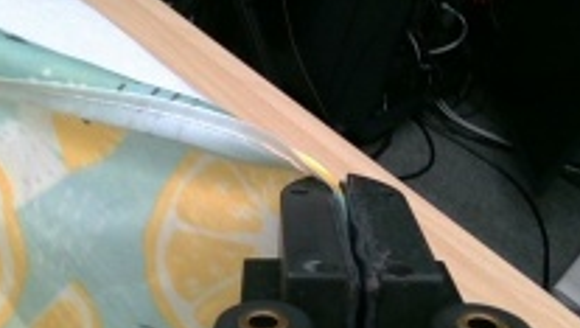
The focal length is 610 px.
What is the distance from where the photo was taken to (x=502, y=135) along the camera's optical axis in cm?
175.2

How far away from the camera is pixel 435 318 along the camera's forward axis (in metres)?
0.071

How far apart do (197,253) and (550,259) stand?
1497 millimetres

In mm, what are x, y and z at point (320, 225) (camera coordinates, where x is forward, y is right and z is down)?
(92, 5, 9)

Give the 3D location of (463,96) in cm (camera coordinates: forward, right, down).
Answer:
(181.9, 51.3, -19.8)

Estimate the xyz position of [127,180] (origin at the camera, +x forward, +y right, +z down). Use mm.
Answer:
(161, -43, 5)

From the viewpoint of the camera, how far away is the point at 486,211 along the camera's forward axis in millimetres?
1560

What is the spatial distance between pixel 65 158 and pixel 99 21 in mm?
370

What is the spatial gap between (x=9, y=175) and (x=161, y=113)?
0.046 m

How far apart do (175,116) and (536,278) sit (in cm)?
142.7

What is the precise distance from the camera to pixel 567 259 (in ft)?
4.897

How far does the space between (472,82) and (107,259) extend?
1.754 metres

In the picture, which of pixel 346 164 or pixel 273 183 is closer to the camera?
pixel 273 183

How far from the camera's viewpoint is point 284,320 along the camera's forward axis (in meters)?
0.070

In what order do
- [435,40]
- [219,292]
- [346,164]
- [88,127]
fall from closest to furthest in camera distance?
1. [219,292]
2. [88,127]
3. [346,164]
4. [435,40]

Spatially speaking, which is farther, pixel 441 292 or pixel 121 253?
pixel 121 253

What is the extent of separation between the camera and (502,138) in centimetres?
175.4

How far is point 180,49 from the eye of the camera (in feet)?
1.744

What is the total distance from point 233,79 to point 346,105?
1006 millimetres

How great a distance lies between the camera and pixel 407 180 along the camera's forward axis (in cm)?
158.8

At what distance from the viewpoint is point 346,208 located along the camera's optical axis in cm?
10.3

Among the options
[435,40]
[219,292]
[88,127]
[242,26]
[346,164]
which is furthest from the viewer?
[435,40]

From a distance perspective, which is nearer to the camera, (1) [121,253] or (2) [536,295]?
(1) [121,253]
